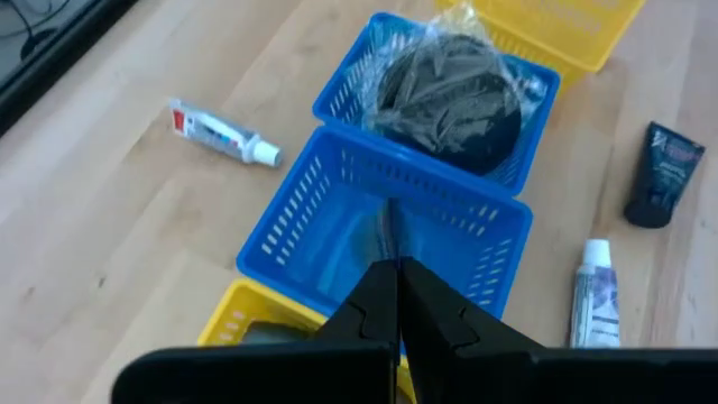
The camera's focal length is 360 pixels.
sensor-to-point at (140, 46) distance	14 inches
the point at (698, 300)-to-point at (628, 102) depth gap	3 inches
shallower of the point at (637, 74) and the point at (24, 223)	the point at (24, 223)
